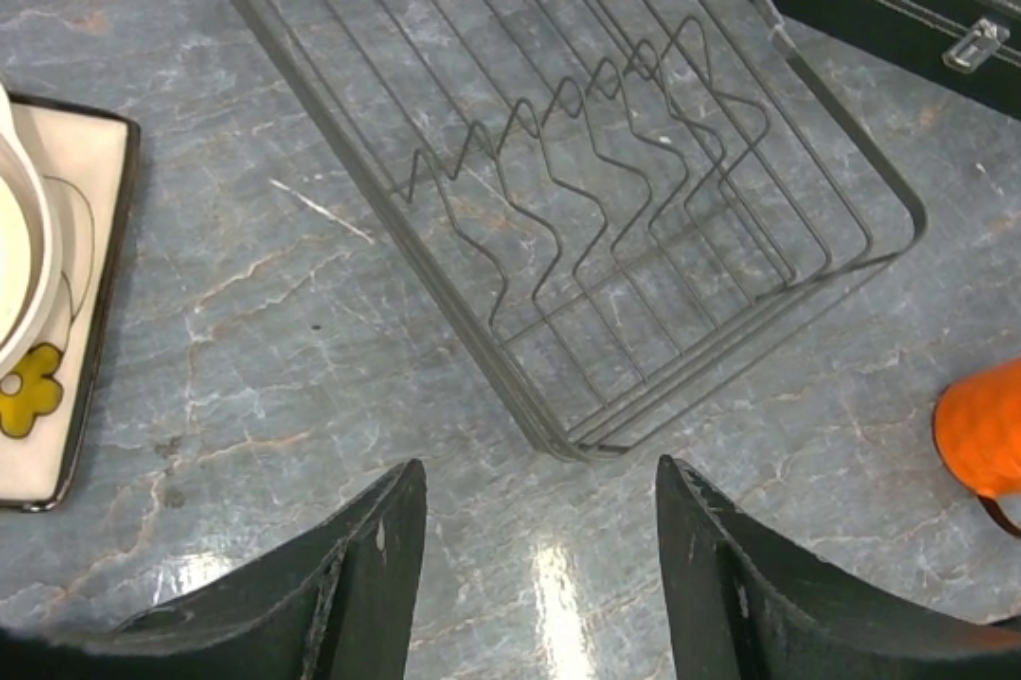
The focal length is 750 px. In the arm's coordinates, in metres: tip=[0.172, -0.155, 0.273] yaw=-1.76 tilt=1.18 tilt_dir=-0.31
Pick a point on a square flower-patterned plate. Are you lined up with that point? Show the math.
Square flower-patterned plate: at (36, 387)
Going straight down, the gripper lands at: (413, 556)
Offset right in the picture ≈ -0.186 m
Offset up in the picture ≈ 0.075 m
Picture right, in the arm's axes = (cos(yaw), sin(yaw)) = (cos(-1.76), sin(-1.76)) = (-0.188, -0.982)
Picture up, in the arm's axes = (-sin(yaw), cos(yaw)) = (0.982, -0.188)
Move = offset right × picture right + offset up × picture up = -0.186 × (-0.188, -0.982) + 0.075 × (0.982, -0.188) = (0.109, 0.169) m
New position = tip + move = (0.172, -0.155) + (0.109, 0.169) = (0.281, 0.014) m
Distance to move = √(0.109² + 0.169²) = 0.201 m
Lined up (within 0.02 m)? 0.201 ≥ 0.02, so no
